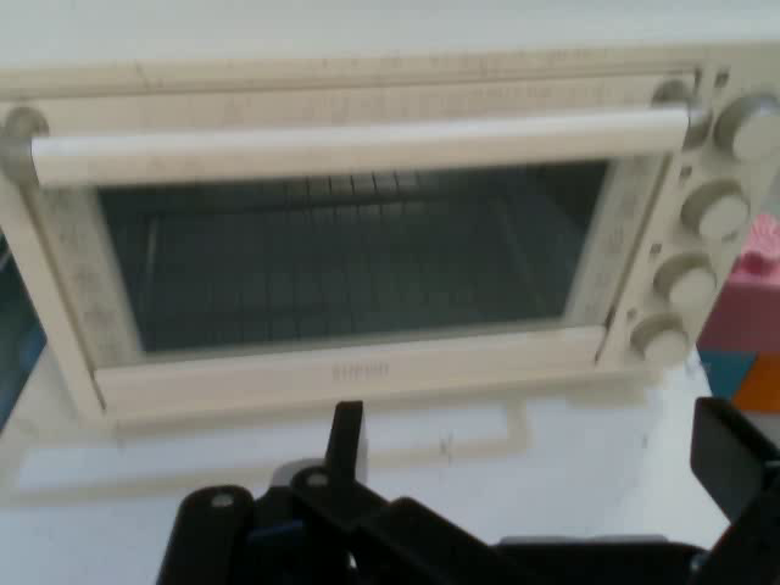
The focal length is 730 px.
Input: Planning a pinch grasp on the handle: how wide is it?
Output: About 0.9 inches
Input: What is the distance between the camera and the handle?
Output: About 15.0 inches
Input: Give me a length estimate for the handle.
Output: About 13.0 inches
